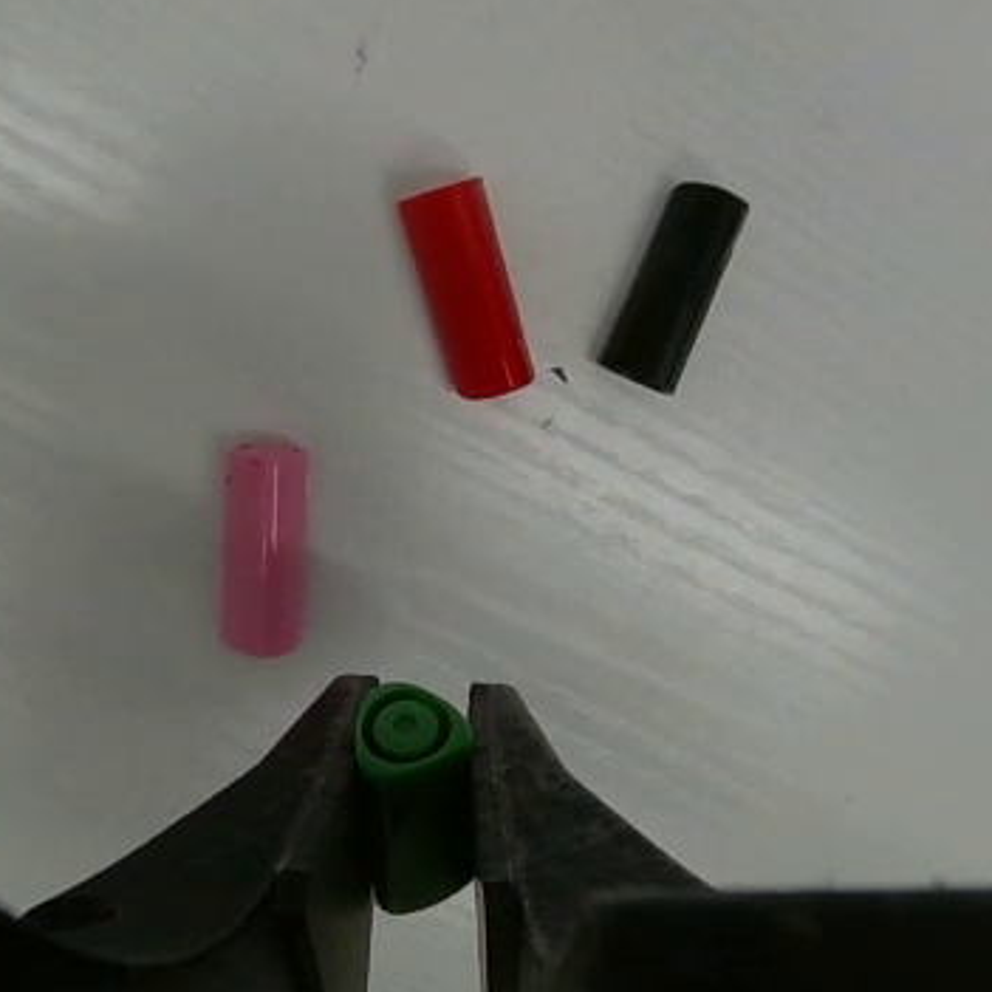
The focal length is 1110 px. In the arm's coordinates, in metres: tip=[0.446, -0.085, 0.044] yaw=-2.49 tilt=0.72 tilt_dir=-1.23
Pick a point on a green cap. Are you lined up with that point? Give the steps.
Green cap: at (411, 753)
Where the gripper would land if lowered straight down: (387, 648)
Error right in the image ≈ -0.009 m (as if seen from straight overhead; perspective puts the point's pixel right of the landing spot)
Error up in the image ≈ 0.006 m (as if seen from straight overhead; perspective puts the point's pixel below the landing spot)
Image right, in the arm's axes = (cos(yaw), sin(yaw)) = (cos(-2.49), sin(-2.49)) = (-0.795, -0.606)
Image up, in the arm's axes = (-sin(yaw), cos(yaw)) = (0.606, -0.795)
Move = error right × image right + error up × image up = -0.009 × (-0.795, -0.606) + 0.006 × (0.606, -0.795) = (0.011, 0.001) m
New position = tip + move = (0.446, -0.085) + (0.011, 0.001) = (0.457, -0.084) m
Distance to move = √(0.011² + 0.001²) = 0.011 m
Lined up (within 0.02 m)? 0.011 < 0.02, so yes
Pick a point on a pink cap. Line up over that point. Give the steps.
Pink cap: at (264, 546)
Where the gripper would land if lowered straight down: (387, 648)
Error right in the image ≈ -0.019 m
Error up in the image ≈ 0.018 m
Image right, in the arm's axes = (cos(yaw), sin(yaw)) = (cos(-2.49), sin(-2.49)) = (-0.795, -0.606)
Image up, in the arm's axes = (-sin(yaw), cos(yaw)) = (0.606, -0.795)
Move = error right × image right + error up × image up = -0.019 × (-0.795, -0.606) + 0.018 × (0.606, -0.795) = (0.026, -0.003) m
New position = tip + move = (0.446, -0.085) + (0.026, -0.003) = (0.472, -0.088) m
Distance to move = √(0.026² + (-0.003)²) = 0.026 m
Lined up to begin with (within 0.02 m)? 0.026 ≥ 0.02, so no
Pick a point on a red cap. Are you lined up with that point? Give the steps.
Red cap: at (467, 286)
Where the gripper would land if lowered straight down: (387, 648)
Error right in the image ≈ 0.011 m
Error up in the image ≈ 0.056 m
Image right, in the arm's axes = (cos(yaw), sin(yaw)) = (cos(-2.49), sin(-2.49)) = (-0.795, -0.606)
Image up, in the arm's axes = (-sin(yaw), cos(yaw)) = (0.606, -0.795)
Move = error right × image right + error up × image up = 0.011 × (-0.795, -0.606) + 0.056 × (0.606, -0.795) = (0.025, -0.051) m
New position = tip + move = (0.446, -0.085) + (0.025, -0.051) = (0.471, -0.136) m
Distance to move = √(0.025² + (-0.051)²) = 0.057 m
Lined up (within 0.02 m)? 0.057 ≥ 0.02, so no
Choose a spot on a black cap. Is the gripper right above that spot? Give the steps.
Black cap: at (674, 286)
Where the gripper would land if lowered straight down: (387, 648)
Error right in the image ≈ 0.044 m
Error up in the image ≈ 0.056 m
Image right, in the arm's axes = (cos(yaw), sin(yaw)) = (cos(-2.49), sin(-2.49)) = (-0.795, -0.606)
Image up, in the arm's axes = (-sin(yaw), cos(yaw)) = (0.606, -0.795)
Move = error right × image right + error up × image up = 0.044 × (-0.795, -0.606) + 0.056 × (0.606, -0.795) = (-0.001, -0.071) m
New position = tip + move = (0.446, -0.085) + (-0.001, -0.071) = (0.445, -0.156) m
Distance to move = √((-0.001)² + (-0.071)²) = 0.071 m
Lined up (within 0.02 m)? 0.071 ≥ 0.02, so no
